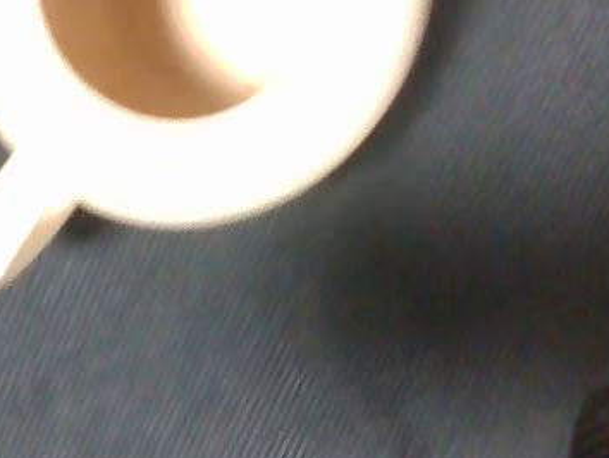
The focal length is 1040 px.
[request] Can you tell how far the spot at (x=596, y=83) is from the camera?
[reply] 23.2 cm
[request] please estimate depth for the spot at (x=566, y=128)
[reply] 23.4 cm
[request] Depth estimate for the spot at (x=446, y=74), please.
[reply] 23.2 cm
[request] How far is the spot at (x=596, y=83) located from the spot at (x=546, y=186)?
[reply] 2.4 cm
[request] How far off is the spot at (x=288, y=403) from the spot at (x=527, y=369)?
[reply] 5.5 cm
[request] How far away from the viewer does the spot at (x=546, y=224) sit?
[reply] 23.7 cm
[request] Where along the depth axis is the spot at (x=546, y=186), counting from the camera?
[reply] 23.6 cm
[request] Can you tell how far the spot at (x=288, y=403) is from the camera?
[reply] 24.4 cm
